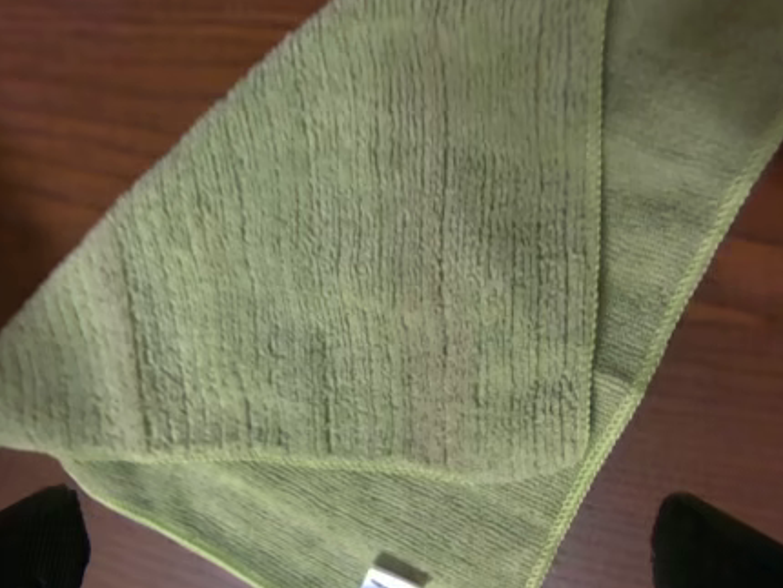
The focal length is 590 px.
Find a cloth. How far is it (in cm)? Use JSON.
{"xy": [325, 361], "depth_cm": 22.5}
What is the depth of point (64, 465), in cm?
26.8
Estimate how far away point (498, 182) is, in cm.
19.1
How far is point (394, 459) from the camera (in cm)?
21.9
